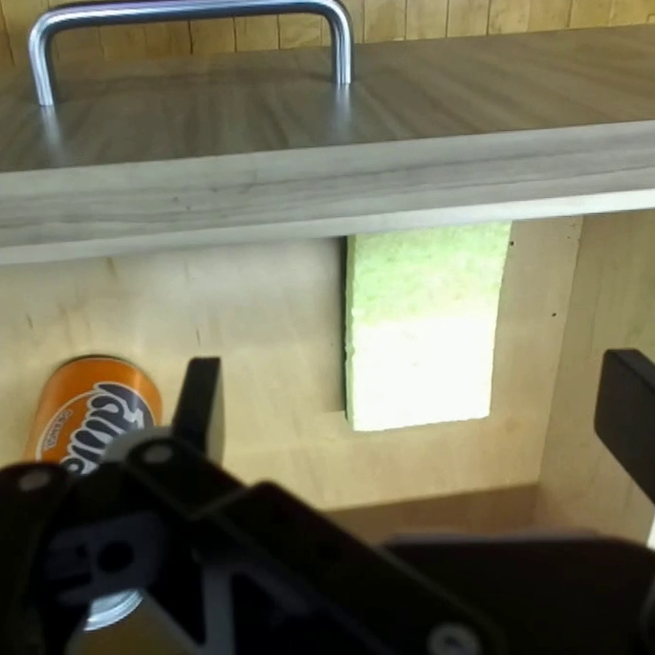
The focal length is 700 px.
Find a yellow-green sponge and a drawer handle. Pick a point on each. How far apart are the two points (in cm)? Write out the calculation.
Yellow-green sponge: pixel (426, 330), depth ~ 31.5 cm
Drawer handle: pixel (192, 7), depth ~ 22.7 cm
Gap in the image plane ~ 14.4 cm
Depth gap = 31.5 - 22.7 = 8.8 cm
Total distance = sqrt(gap in the image plane**2 + depth gap**2) = sqrt(14.4**2 + 8.8**2) = 16.9 cm
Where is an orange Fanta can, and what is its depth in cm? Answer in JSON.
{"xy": [97, 406], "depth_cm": 28.8}
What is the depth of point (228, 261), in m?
0.31
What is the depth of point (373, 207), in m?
0.19
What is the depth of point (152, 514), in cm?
10.6
